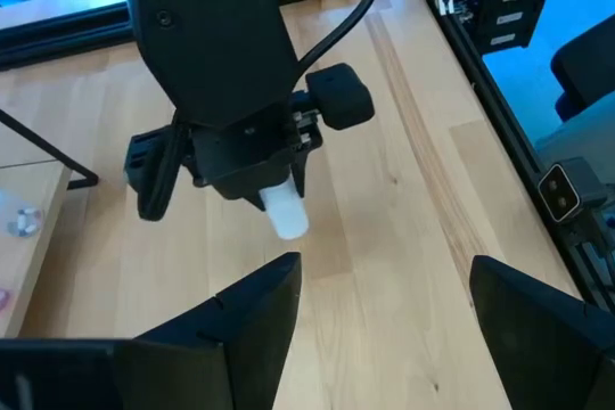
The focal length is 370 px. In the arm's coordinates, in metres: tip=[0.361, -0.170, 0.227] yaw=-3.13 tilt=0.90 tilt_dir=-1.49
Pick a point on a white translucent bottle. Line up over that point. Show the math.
White translucent bottle: pixel (13, 215)
Going straight down, the gripper lands at: (390, 376)
Offset right in the image: about -0.349 m
Offset up in the image: about 0.133 m
Image right, in the arm's axes = (cos(yaw), sin(yaw)) = (cos(-3.13), sin(-3.13)) = (-1.000, -0.012)
Image up, in the arm's axes = (-sin(yaw), cos(yaw)) = (0.012, -1.000)
Move = offset right * image right + offset up * image up = -0.349 * (-1.000, -0.012) + 0.133 * (0.012, -1.000) = (0.351, -0.129) m
Goal = tip + move = (0.361, -0.170) + (0.351, -0.129) = (0.712, -0.299) m
Distance to move = sqrt(0.351^2 + (-0.129)^2) = 0.374 m
Lined up already (within 0.02 m)? 0.374 >= 0.02, so no
